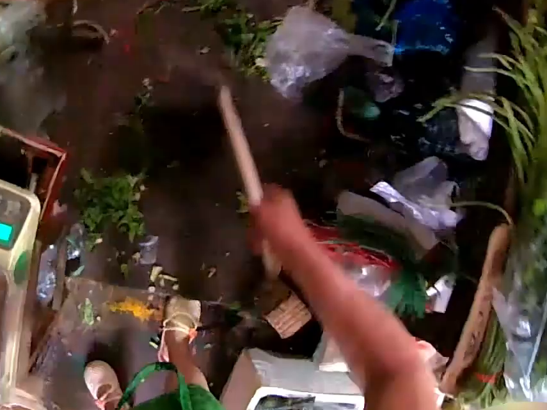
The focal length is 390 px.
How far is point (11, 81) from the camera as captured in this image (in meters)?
0.72

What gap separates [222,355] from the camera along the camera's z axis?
109.0 cm

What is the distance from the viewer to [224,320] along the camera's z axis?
1.07 m

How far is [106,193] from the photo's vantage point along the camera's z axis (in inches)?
35.28

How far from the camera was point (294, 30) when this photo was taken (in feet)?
3.19

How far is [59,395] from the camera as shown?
964mm

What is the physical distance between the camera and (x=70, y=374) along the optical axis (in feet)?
3.23

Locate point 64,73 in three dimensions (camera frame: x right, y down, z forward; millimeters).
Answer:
(-497, -318, 814)

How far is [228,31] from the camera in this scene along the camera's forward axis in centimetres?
97.2

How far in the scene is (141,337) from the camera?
1.06 metres

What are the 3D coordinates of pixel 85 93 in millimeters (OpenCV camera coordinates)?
(-452, -272, 851)

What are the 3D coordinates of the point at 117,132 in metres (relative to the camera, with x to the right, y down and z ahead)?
(-0.388, -0.181, 0.915)
